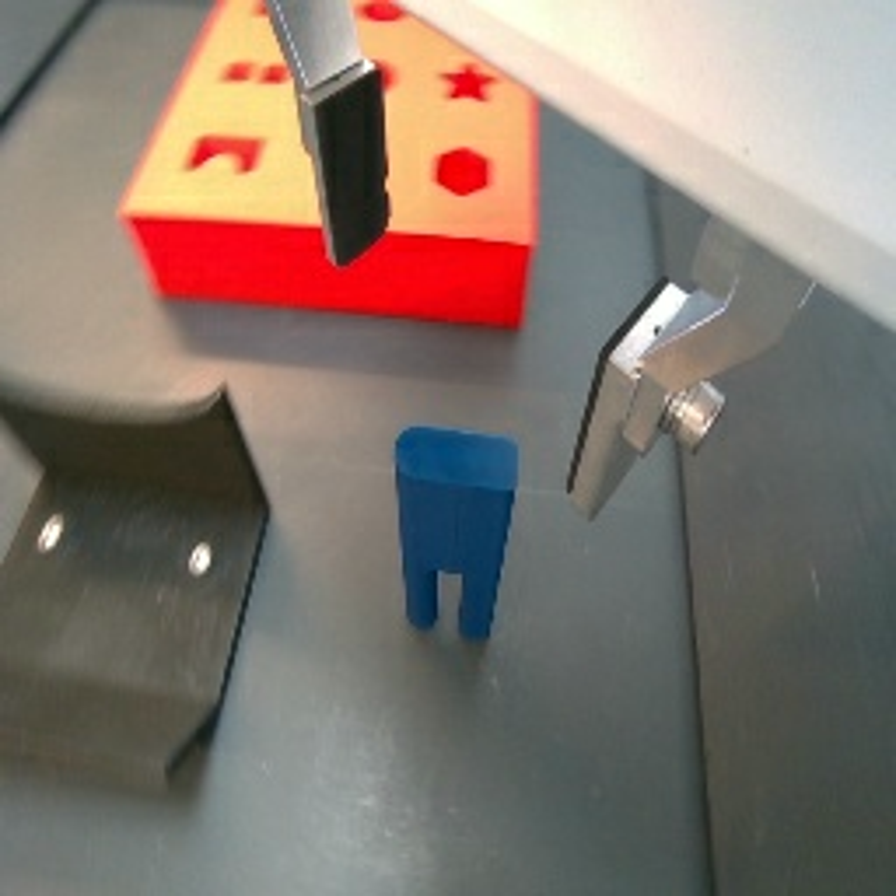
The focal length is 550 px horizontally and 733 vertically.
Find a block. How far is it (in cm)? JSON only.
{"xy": [456, 491], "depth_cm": 17.2}
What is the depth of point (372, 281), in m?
0.32
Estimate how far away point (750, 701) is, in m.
0.21
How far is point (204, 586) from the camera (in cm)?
25.3
